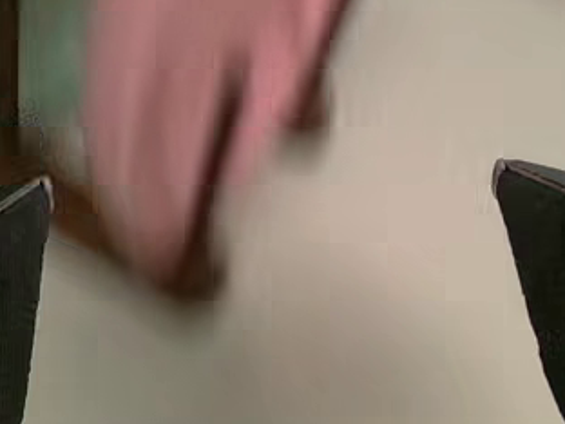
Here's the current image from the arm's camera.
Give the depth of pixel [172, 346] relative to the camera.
23.2 centimetres, roughly.
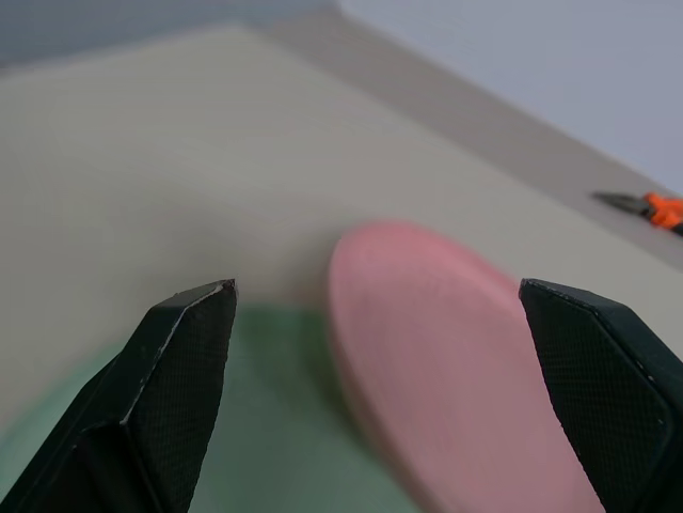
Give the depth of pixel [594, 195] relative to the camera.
42.8 centimetres, roughly.
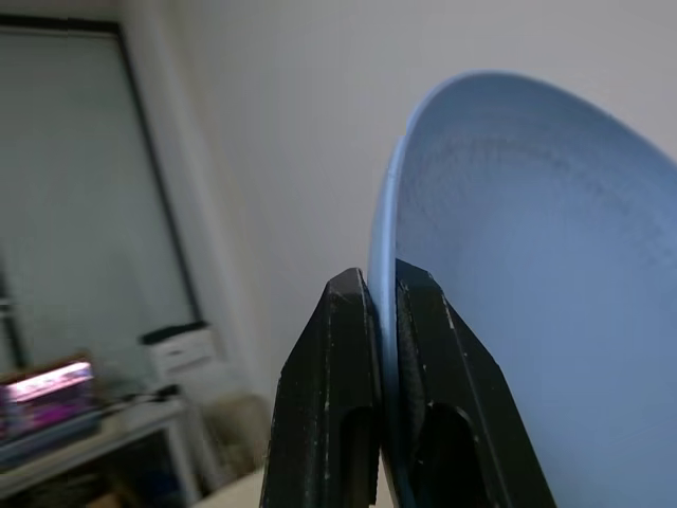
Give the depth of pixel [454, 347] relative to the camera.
6.6 centimetres, roughly.
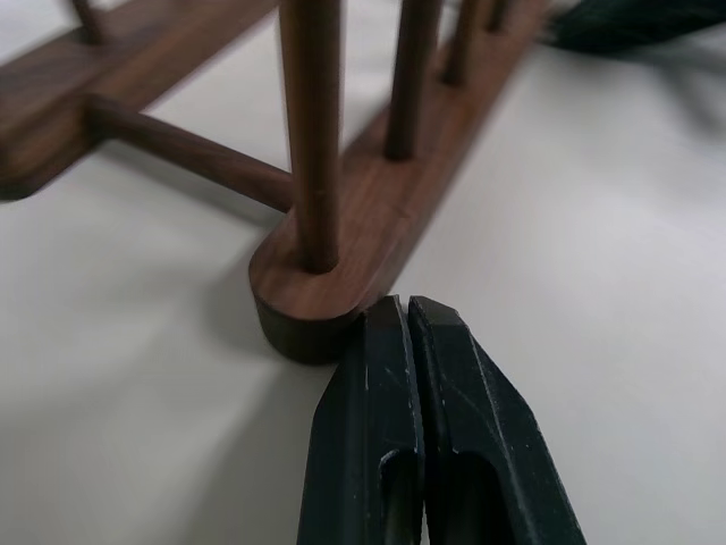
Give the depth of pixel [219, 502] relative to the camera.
7.9 centimetres, roughly.
